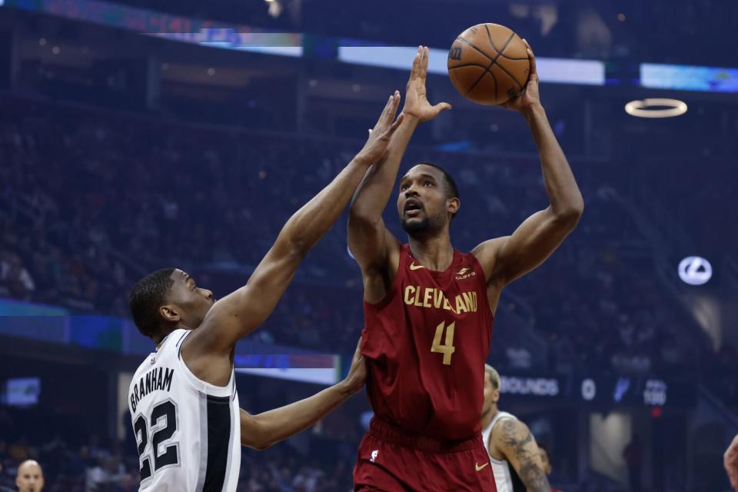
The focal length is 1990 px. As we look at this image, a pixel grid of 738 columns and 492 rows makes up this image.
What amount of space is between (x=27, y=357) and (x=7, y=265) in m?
2.75

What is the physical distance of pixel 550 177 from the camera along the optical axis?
8.83 m

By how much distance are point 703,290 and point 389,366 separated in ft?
164

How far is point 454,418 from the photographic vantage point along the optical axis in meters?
8.23

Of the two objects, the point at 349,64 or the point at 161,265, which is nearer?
the point at 161,265

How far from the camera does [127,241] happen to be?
46.0 metres

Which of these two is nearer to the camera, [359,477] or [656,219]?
[359,477]

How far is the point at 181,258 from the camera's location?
155 feet

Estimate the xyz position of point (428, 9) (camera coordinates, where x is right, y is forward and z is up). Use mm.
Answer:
(1849, 61781, 7336)

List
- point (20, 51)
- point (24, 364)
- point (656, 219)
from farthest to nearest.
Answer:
point (656, 219) → point (20, 51) → point (24, 364)

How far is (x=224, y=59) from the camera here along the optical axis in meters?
55.9

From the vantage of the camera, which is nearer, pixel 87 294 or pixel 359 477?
pixel 359 477

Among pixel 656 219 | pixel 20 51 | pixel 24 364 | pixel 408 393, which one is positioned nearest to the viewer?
pixel 408 393

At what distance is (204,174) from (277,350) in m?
10.3

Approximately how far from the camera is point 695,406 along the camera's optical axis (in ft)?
164

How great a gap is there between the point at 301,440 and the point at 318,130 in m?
17.3

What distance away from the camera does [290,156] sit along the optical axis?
182 feet

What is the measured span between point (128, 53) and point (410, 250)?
4569 cm

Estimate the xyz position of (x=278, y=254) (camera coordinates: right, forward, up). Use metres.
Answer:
(-0.35, 7.71, -0.03)

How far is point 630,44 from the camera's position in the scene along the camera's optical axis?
207 ft

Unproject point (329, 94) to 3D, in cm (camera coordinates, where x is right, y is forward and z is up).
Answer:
(-122, 6112, 466)

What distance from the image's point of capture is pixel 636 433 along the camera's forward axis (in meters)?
52.0

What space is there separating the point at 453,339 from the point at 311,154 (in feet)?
157
